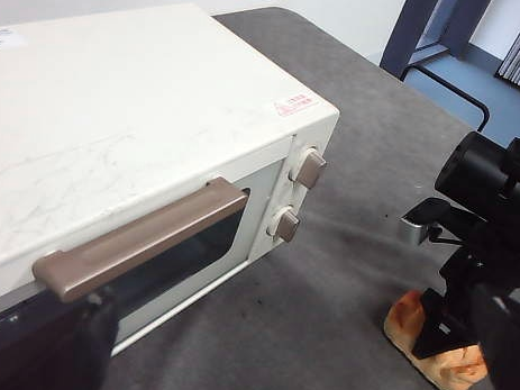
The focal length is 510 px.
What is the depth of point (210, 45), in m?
0.47
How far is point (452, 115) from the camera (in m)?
1.00
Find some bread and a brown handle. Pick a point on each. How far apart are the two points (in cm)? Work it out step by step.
Bread: at (454, 370), depth ≈ 48.4 cm
Brown handle: at (72, 273), depth ≈ 26.5 cm
Difference in the image plane ≈ 29.6 cm
Depth difference = 48.4 - 26.5 = 21.9 cm
Distance = sqrt(difference in the image plane^2 + depth difference^2) = sqrt(29.6^2 + 21.9^2) = 36.8 cm
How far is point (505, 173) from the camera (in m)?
0.39
